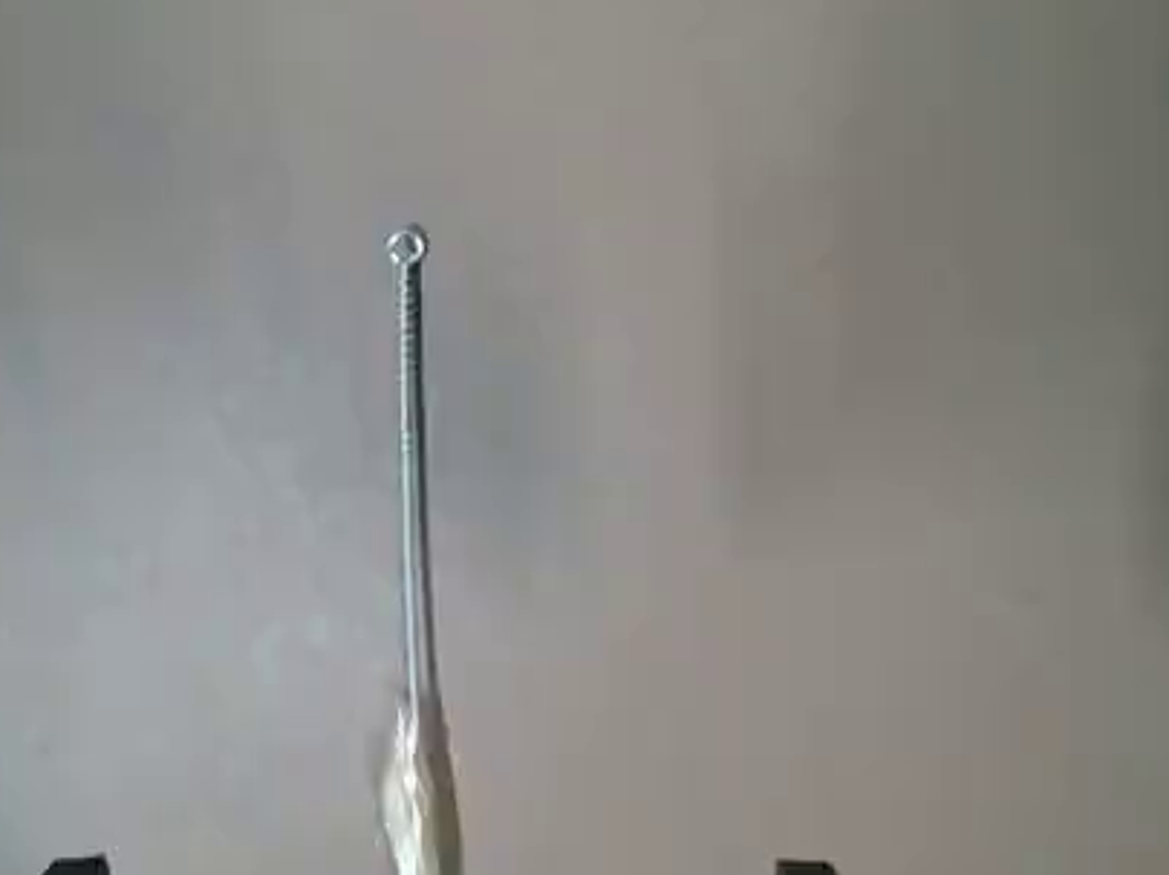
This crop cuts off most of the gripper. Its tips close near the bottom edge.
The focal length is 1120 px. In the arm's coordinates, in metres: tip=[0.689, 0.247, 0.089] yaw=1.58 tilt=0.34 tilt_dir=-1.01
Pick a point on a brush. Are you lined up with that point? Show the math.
Brush: at (414, 654)
Where the gripper would land: (597, 624)
Gap right in the image ≈ -0.042 m
Gap up in the image ≈ -0.013 m
Image right, in the arm's axes = (cos(yaw), sin(yaw)) = (cos(1.58), sin(1.58)) = (-0.009, 1.000)
Image up, in the arm's axes = (-sin(yaw), cos(yaw)) = (-1.000, -0.009)
Move = gap right × image right + gap up × image up = -0.042 × (-0.009, 1.000) + (-0.013) × (-1.000, -0.009) = (0.013, -0.042) m
Target = tip + move = (0.689, 0.247) + (0.013, -0.042) = (0.702, 0.205) m
Length of the move = √(0.013² + (-0.042)²) = 0.044 m
Lined up (within 0.02 m)? 0.044 ≥ 0.02, so no
